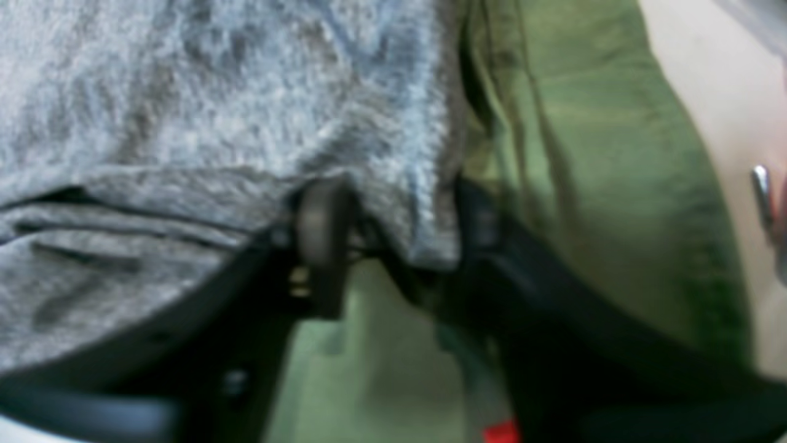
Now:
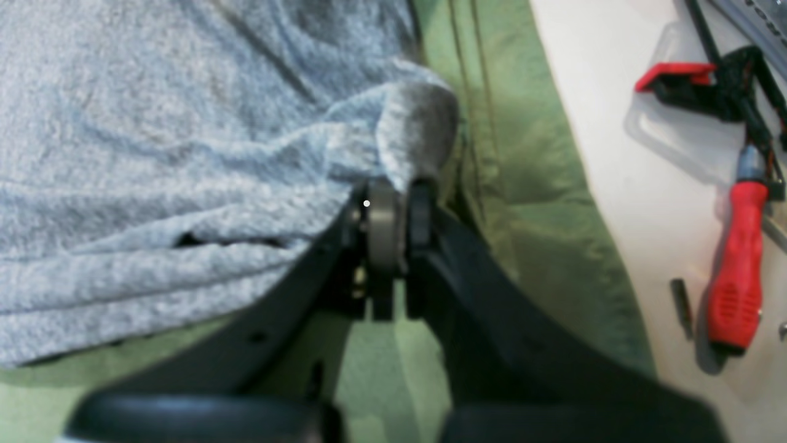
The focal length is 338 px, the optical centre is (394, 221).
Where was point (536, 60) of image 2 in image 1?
out of view
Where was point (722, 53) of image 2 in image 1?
out of view
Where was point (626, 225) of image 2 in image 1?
[701, 95]
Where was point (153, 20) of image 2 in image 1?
out of view
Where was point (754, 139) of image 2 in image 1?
out of view
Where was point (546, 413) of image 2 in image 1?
on the gripper
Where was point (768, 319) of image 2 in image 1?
out of view
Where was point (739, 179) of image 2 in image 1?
out of view
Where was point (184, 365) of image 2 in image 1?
on the gripper
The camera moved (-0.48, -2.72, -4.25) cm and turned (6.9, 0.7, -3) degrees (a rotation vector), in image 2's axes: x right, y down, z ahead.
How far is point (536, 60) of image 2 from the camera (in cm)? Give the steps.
Same point in image 1: out of view, so can't triangulate
Depth ≈ 19.2 cm
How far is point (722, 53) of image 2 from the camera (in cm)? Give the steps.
Same point in image 1: out of view, so can't triangulate
Depth ≈ 18.5 cm
